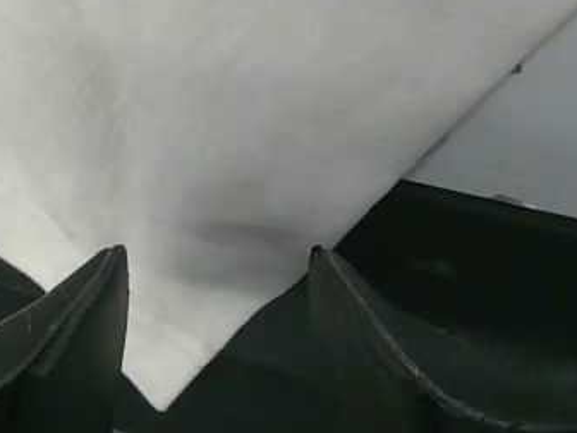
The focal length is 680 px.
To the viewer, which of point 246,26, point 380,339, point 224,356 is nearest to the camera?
point 380,339

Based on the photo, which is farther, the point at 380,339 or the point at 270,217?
the point at 270,217

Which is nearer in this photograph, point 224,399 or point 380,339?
point 380,339

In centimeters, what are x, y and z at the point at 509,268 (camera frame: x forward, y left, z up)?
(15.0, -4.7, -1.1)

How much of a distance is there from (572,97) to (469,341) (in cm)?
6.2

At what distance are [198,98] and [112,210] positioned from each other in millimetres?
41

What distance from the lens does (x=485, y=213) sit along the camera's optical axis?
0.476 feet

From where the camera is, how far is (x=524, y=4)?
121mm

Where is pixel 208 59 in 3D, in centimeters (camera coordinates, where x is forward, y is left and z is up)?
(14.3, 1.7, 3.4)

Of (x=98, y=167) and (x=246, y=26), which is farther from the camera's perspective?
(x=98, y=167)

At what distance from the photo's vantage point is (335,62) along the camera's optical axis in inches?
5.34

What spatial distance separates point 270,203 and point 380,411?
76 mm

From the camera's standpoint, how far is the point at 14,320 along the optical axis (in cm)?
9.9

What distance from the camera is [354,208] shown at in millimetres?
151

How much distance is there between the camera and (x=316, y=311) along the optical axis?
0.473 ft

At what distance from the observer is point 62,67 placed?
15.3 cm

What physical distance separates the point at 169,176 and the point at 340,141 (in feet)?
0.14

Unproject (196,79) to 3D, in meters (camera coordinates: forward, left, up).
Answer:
(0.146, 0.020, 0.030)

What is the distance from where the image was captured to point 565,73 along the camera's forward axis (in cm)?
12.6

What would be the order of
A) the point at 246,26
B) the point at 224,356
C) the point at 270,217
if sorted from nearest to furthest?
the point at 246,26 < the point at 270,217 < the point at 224,356

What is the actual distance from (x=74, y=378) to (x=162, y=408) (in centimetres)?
10.6

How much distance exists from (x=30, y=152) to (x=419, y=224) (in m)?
0.10

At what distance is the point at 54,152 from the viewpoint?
16.6cm
